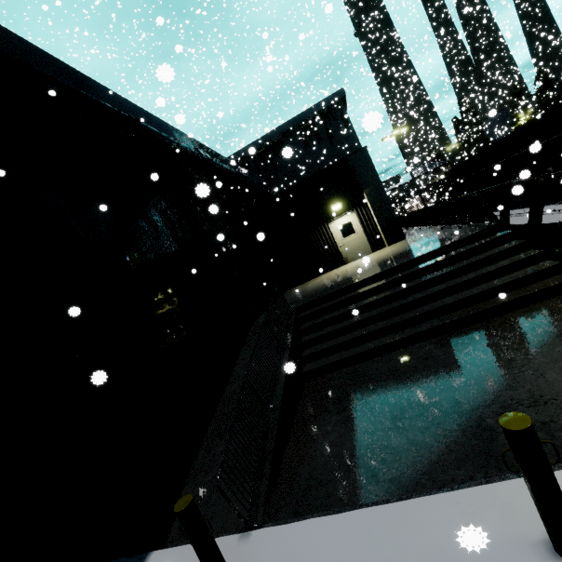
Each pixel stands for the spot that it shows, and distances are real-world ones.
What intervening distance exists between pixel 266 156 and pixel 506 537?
3348 cm

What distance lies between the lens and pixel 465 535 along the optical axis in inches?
66.4

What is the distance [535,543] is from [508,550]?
0.22 meters

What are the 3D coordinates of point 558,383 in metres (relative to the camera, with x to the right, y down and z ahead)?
(3.82, 1.41, 4.07)

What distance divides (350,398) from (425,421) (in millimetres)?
1763

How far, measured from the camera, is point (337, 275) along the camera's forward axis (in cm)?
1322

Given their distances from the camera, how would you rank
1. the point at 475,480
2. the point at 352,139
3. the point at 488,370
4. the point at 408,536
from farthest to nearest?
1. the point at 352,139
2. the point at 488,370
3. the point at 475,480
4. the point at 408,536

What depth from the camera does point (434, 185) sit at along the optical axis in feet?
171

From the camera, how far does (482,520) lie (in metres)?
2.84

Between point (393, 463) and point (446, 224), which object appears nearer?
point (393, 463)

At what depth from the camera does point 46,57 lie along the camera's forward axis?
7728 mm

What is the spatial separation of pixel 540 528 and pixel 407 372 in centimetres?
349

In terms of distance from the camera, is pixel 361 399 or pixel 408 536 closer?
pixel 408 536

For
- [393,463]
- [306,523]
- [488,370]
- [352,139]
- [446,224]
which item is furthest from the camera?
[352,139]

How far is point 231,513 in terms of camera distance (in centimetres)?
445

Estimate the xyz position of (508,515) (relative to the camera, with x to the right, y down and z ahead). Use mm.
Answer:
(2139, 2189, 2792)

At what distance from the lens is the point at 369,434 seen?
4.79 m

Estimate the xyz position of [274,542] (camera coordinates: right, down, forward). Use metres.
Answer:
(-0.06, 3.16, 3.62)

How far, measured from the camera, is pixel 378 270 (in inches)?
389

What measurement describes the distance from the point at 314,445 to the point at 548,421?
3.30 m

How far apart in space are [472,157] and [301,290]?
16.6m

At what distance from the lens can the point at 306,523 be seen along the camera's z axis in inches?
145

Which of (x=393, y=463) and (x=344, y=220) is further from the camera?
(x=344, y=220)
